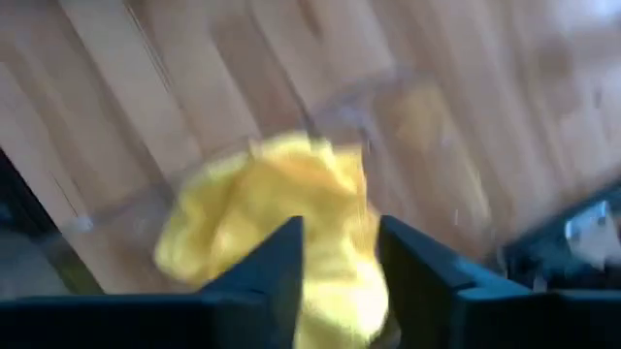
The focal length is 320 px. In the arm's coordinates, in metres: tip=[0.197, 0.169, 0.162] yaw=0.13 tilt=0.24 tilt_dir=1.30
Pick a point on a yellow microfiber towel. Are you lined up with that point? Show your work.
Yellow microfiber towel: pixel (294, 178)
Spot straight below the gripper: (315, 177)
Error right in the picture ≈ -0.014 m
Error up in the picture ≈ 0.000 m
Picture right, in the arm's axes = (cos(yaw), sin(yaw)) = (cos(0.13), sin(0.13)) = (0.992, 0.130)
Picture up, in the arm's axes = (-sin(yaw), cos(yaw)) = (-0.130, 0.992)
Move = error right × picture right + error up × picture up = -0.014 × (0.992, 0.130) + 0.000 × (-0.130, 0.992) = (-0.014, -0.002) m
Target = tip + move = (0.197, 0.169) + (-0.014, -0.002) = (0.183, 0.167) m
Length of the move = √((-0.014)² + (-0.002)²) = 0.014 m
Lined up (within 0.02 m)? 0.014 < 0.02, so yes
